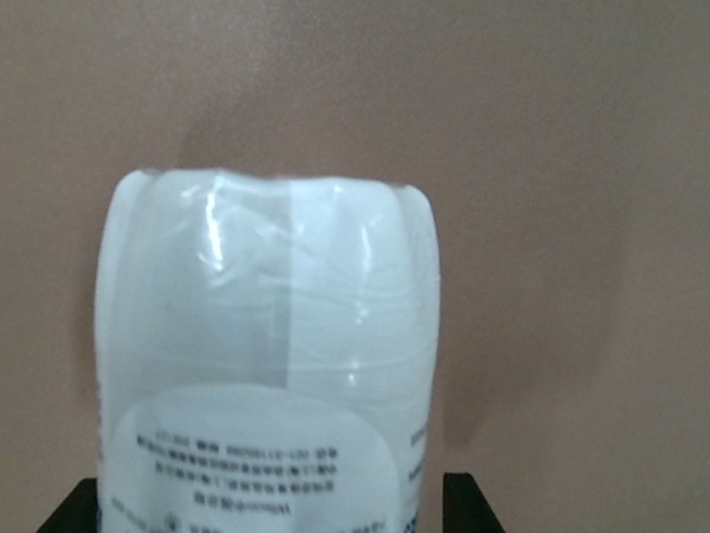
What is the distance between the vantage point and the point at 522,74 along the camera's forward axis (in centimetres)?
16.3

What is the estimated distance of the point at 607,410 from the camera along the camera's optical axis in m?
0.176

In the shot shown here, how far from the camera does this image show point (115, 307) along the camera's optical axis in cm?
10.8

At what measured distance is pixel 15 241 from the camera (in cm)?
15.6

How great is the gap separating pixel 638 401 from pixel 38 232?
187 mm

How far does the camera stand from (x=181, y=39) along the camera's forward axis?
6.12 inches

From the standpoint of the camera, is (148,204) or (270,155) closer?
(148,204)

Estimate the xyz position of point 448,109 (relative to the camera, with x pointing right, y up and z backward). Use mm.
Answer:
(26, 45, -163)

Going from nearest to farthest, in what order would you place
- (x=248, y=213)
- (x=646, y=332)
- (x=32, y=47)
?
(x=248, y=213) → (x=32, y=47) → (x=646, y=332)

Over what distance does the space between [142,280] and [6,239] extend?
0.260 ft

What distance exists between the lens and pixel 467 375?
6.72 inches

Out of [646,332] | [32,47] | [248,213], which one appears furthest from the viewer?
[646,332]

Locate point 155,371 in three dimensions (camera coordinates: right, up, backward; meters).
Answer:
(-0.038, -0.020, -0.105)

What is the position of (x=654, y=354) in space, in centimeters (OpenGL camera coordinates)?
(9.1, -2.7, -17.6)

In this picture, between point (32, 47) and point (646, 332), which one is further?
point (646, 332)

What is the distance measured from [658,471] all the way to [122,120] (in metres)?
0.194

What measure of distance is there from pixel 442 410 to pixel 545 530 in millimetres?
54

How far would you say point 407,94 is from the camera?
0.162 metres

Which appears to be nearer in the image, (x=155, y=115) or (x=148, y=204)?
(x=148, y=204)

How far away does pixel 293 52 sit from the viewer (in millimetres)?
158

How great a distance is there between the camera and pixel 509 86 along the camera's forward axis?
0.164 m

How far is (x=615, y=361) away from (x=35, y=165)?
0.595ft

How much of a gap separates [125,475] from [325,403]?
0.043 m
